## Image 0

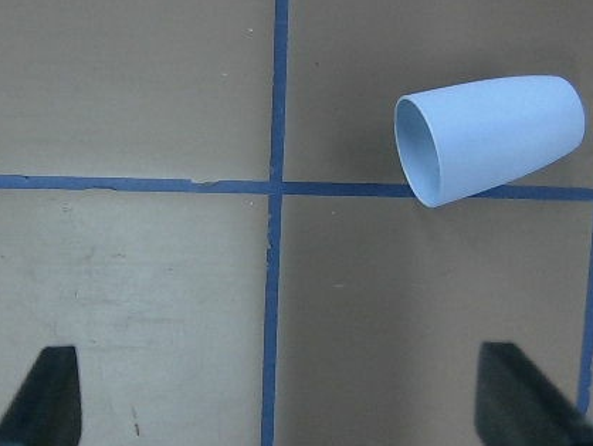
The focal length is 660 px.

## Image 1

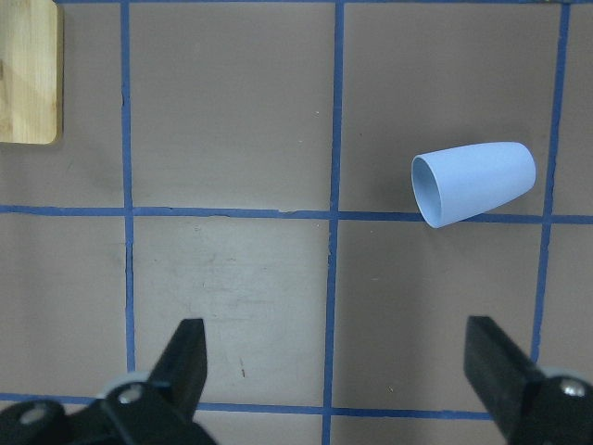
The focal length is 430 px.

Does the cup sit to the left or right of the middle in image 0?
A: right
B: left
A: right
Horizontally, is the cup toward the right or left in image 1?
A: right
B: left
A: right
